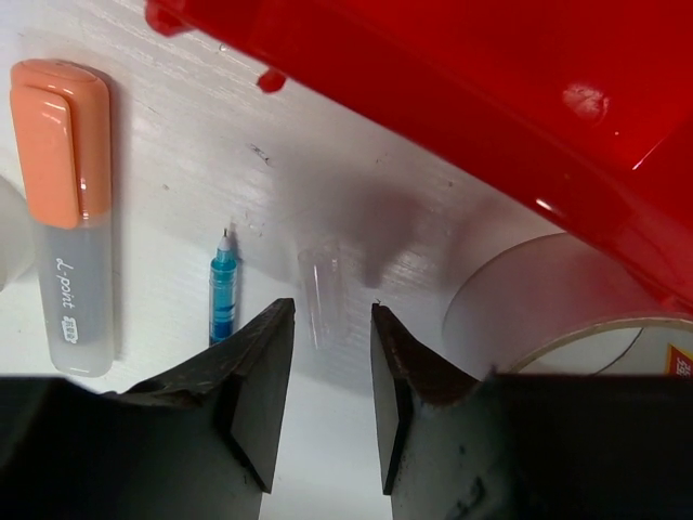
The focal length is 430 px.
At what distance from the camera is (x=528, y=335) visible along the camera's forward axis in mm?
121

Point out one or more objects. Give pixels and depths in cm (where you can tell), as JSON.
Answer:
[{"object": "orange highlighter", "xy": [72, 206], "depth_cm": 12.5}, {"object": "blue pen", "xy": [222, 295], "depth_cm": 15.4}, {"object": "small clear pen cap", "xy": [322, 290]}]

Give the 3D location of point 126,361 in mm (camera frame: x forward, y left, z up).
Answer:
(181, 95, -42)

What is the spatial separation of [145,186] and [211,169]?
0.024 metres

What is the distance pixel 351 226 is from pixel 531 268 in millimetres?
61

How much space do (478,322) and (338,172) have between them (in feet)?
0.222

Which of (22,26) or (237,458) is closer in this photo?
(237,458)

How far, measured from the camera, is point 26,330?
6.81 inches

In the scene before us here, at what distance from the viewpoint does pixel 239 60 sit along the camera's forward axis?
0.119 meters

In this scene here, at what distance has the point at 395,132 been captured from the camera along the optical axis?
125mm

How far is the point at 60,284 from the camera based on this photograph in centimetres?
14.5

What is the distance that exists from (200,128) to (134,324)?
0.288 feet

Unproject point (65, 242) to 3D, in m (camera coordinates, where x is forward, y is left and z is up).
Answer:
(0.135, 0.090, 0.007)

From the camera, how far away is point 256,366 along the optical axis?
9.1 centimetres

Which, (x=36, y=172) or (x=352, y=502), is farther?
(x=352, y=502)

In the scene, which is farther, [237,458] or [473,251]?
[473,251]

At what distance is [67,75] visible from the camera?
112 mm

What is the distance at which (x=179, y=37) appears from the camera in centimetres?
11.5
